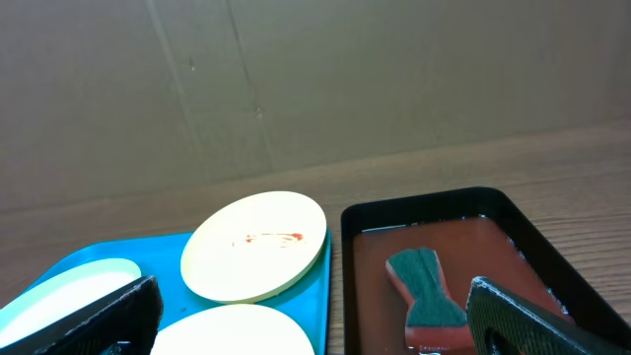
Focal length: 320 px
Would you agree or disagree that, from the camera's view, the sponge at (437, 328) is not on the gripper's right?
(1) disagree
(2) agree
-> (1) disagree
In the camera's view, which way, right or left, should the sponge at (437, 328) be pushed to move it toward the gripper?
(1) left
(2) right
-> (1) left
